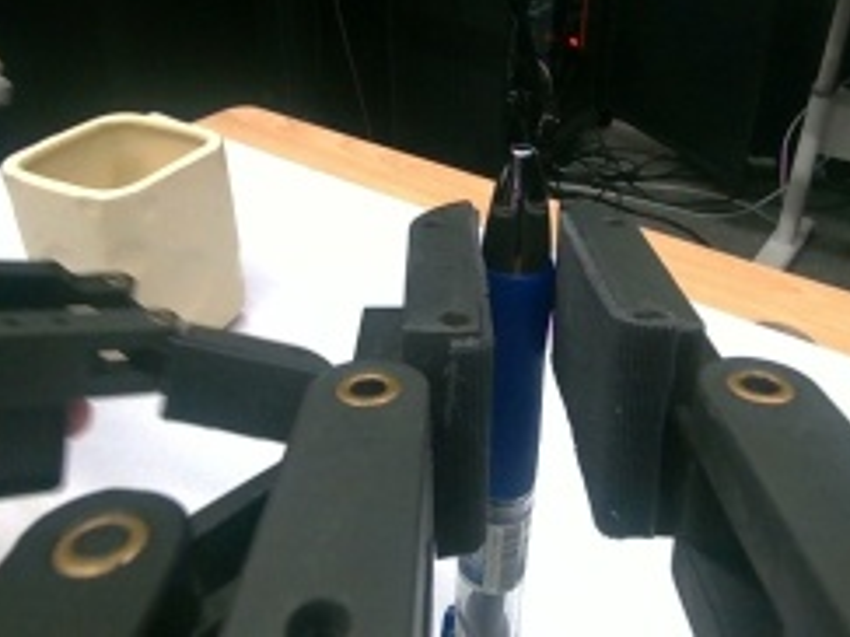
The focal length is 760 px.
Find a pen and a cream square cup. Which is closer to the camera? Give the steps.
Pen: pixel (519, 218), depth ≈ 8.8 cm
Cream square cup: pixel (152, 218), depth ≈ 34.1 cm
Compare the depths: 8.8 < 34.1
Answer: pen
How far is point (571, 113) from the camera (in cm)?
217.6
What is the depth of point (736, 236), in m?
1.87
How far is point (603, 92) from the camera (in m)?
2.31
